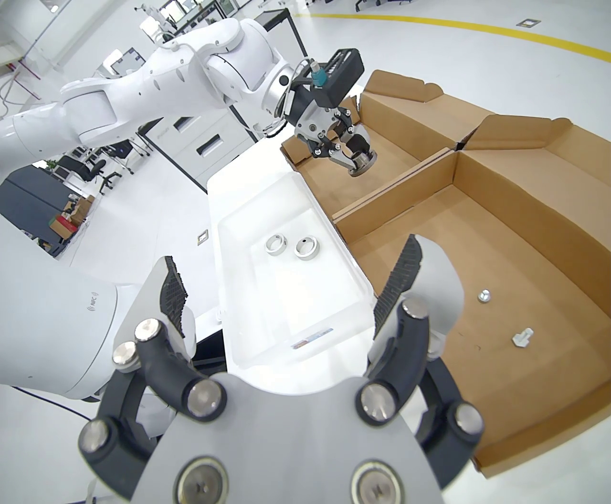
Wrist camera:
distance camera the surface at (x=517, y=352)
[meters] about 0.230 meters
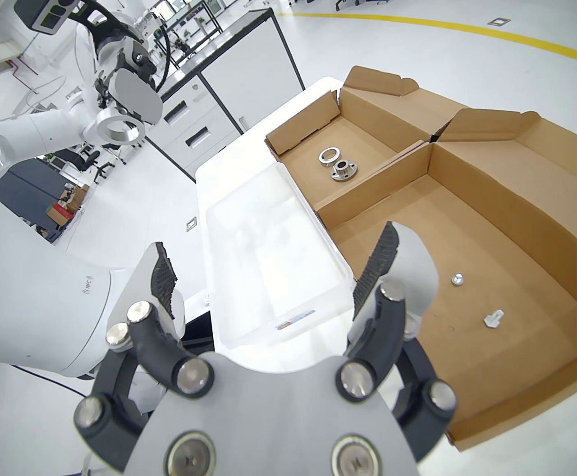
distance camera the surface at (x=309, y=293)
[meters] about 0.366 meters
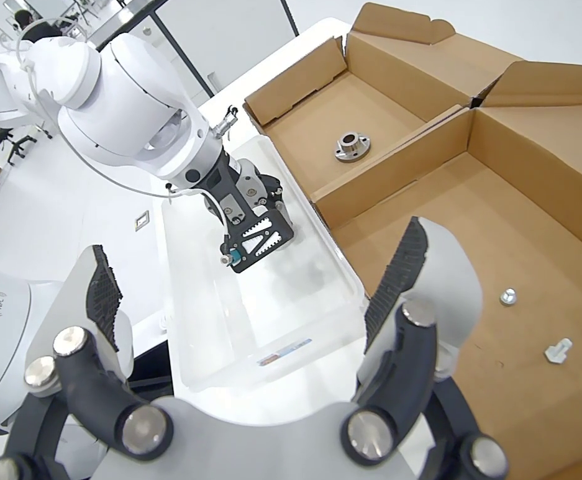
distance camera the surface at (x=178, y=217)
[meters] about 0.478 meters
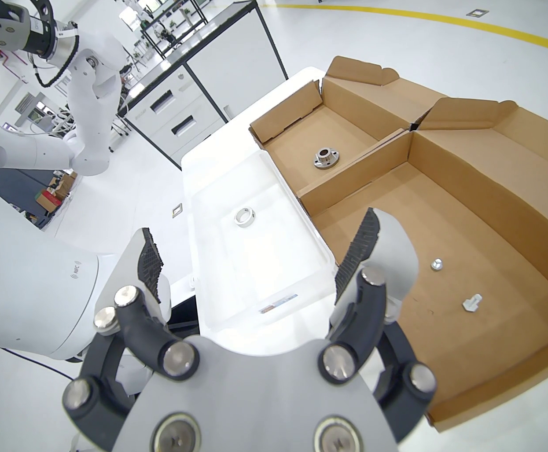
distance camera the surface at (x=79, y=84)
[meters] about 0.361 meters
